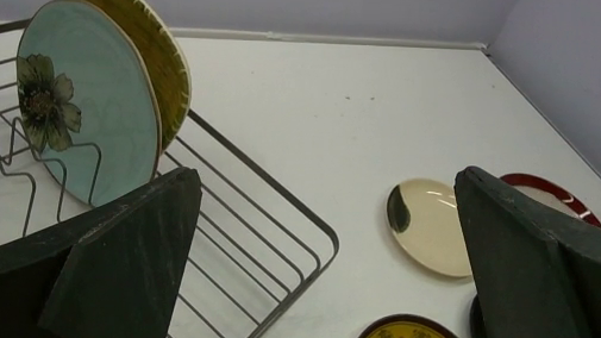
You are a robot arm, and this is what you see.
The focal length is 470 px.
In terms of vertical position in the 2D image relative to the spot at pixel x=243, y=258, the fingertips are further up.
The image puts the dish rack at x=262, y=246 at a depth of 50 cm.
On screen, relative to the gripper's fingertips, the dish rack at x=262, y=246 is lower.
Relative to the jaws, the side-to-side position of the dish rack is 8 cm to the left.
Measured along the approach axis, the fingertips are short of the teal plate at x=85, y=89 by 21 cm.
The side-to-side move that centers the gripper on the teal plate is 23 cm to the left.
